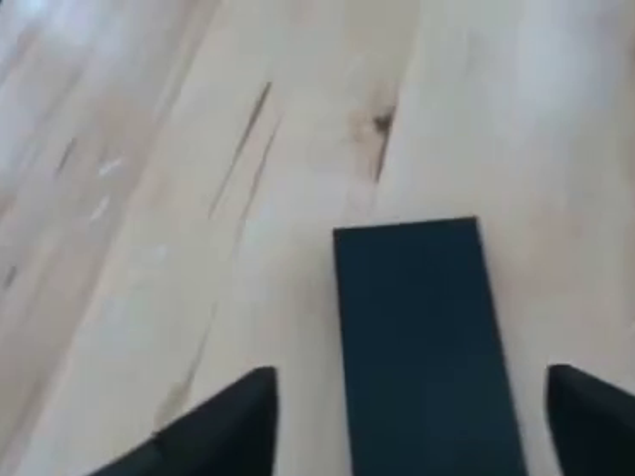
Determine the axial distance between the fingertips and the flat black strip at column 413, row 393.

4.7 cm

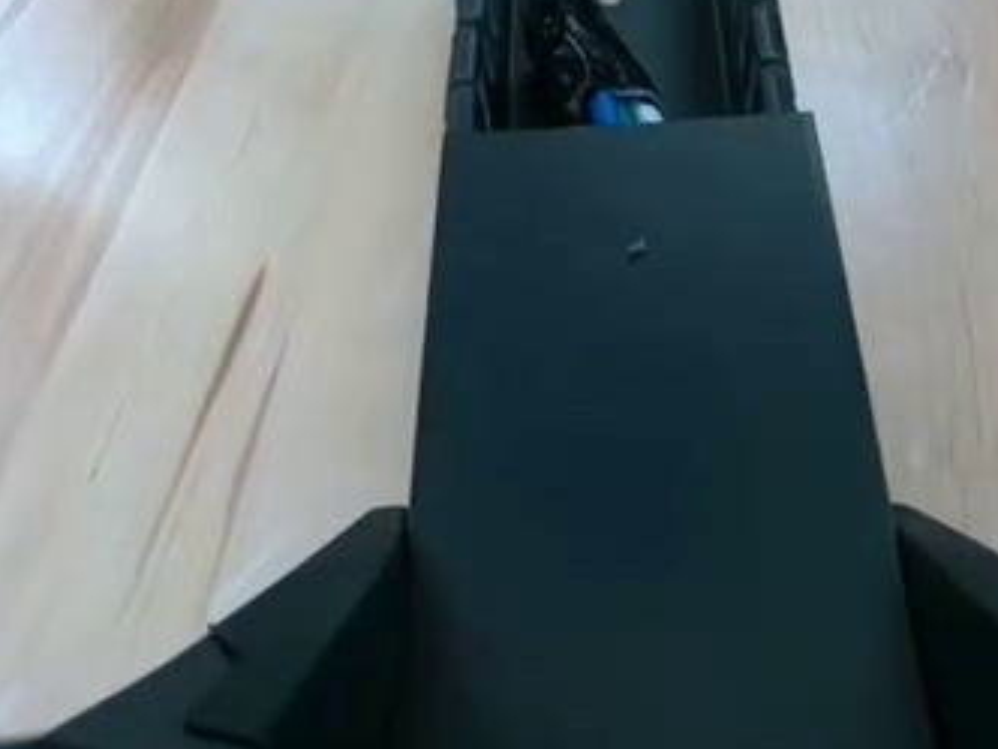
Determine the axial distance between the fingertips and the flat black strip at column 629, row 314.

1.6 cm

